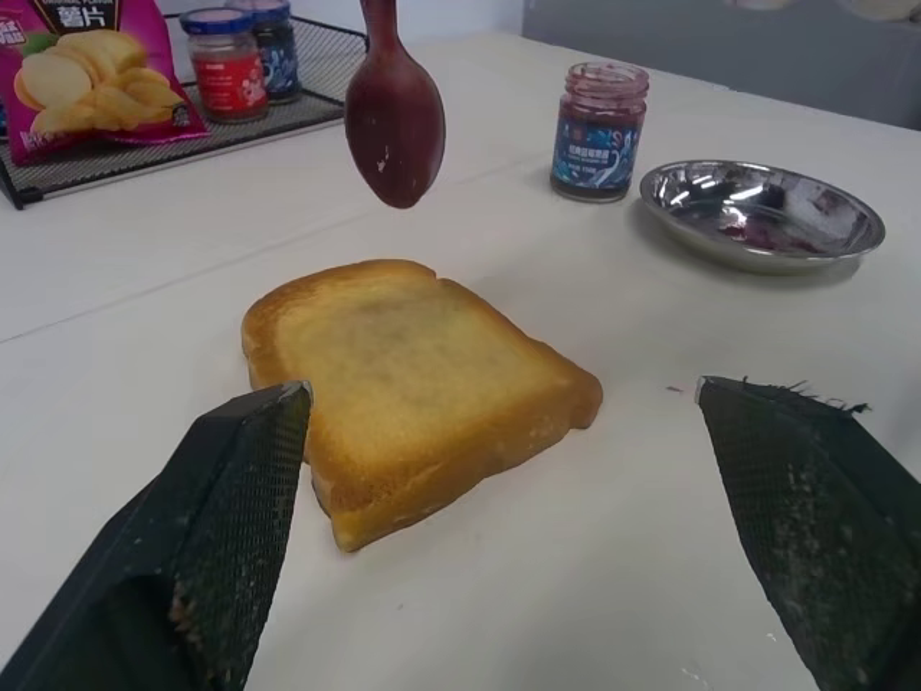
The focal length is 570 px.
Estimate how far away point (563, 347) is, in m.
0.272
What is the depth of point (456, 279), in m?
0.317
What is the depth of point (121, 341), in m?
0.265
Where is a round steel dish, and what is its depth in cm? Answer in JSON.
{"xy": [763, 219], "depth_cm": 36.7}
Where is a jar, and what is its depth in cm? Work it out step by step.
Position in the image: (602, 104)
Endpoints: (590, 200), (608, 64)
Apparent span = sqrt((608 - 590)^2 + (200 - 64)^2) = 137 px
Actual span ≈ 8.7 cm
Distance from the camera = focal length * actual span / apparent span = 570 * 8.7 / 137 = 36.2 cm
